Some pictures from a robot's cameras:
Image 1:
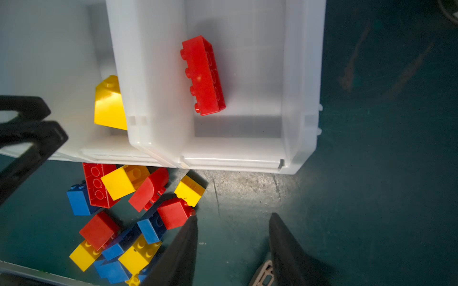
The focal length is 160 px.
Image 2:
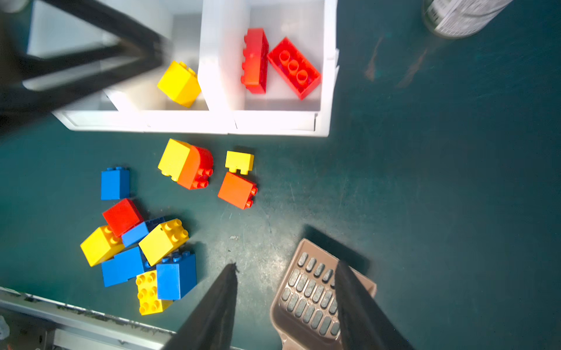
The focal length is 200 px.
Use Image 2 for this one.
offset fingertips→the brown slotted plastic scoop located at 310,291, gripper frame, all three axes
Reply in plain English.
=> It's 3.6 cm right, 14.4 cm down and 8.3 cm forward.
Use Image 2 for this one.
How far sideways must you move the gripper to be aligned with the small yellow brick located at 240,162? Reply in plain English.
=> Approximately 4.9 cm left.
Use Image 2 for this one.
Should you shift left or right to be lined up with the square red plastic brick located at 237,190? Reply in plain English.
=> Confirmed: left.
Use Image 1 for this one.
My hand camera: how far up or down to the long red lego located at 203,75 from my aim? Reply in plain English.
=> Estimate: 6.7 cm up.
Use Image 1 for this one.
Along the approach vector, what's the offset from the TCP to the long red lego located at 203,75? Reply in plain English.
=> About 8.9 cm, forward only.
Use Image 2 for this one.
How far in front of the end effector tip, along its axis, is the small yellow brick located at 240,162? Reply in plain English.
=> Approx. 16.1 cm.
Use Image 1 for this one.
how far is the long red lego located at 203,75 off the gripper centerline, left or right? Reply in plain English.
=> It comes to 2.2 cm left.
